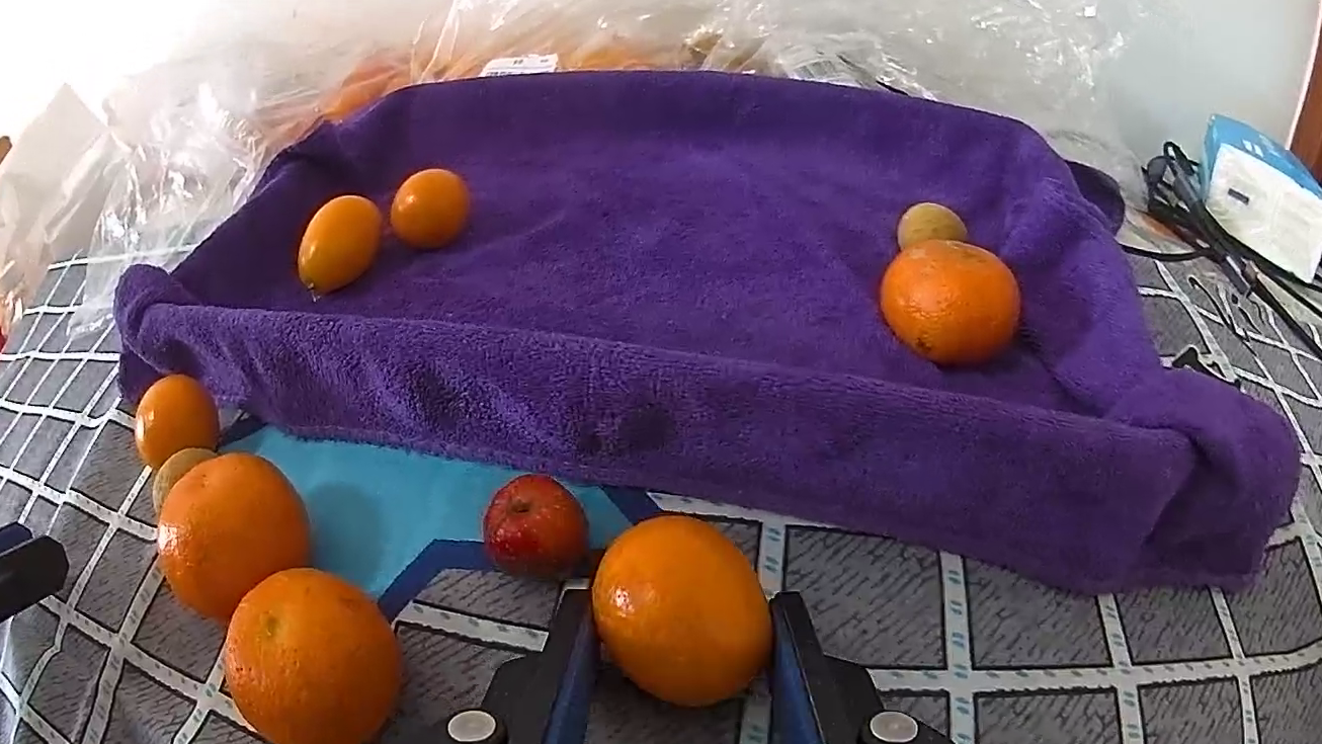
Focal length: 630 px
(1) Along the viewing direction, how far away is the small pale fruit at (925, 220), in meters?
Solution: 0.190 meters.
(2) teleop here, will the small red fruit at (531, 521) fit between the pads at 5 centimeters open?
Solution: Yes.
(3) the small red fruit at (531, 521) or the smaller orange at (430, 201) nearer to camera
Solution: The small red fruit.
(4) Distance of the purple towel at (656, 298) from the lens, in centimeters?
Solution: 19.2 centimeters.
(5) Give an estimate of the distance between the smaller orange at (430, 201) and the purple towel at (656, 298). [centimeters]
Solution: 9.6 centimeters.
